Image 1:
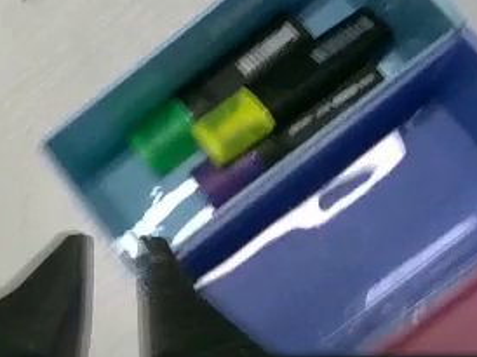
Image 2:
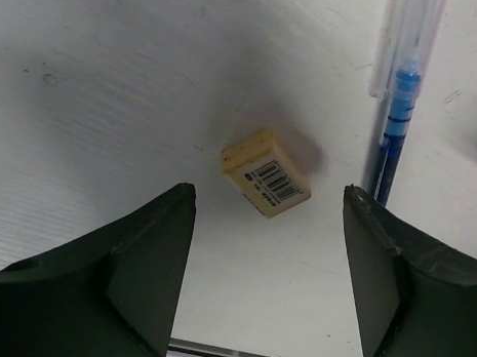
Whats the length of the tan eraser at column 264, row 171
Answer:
The estimate for the length of the tan eraser at column 264, row 171 is 1.3 inches.
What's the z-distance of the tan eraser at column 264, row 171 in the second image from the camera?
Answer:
The z-distance from the camera to the tan eraser at column 264, row 171 in the second image is 5.9 inches.
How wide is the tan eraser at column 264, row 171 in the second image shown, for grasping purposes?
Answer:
The tan eraser at column 264, row 171 in the second image shown is roughly 0.9 inches across.
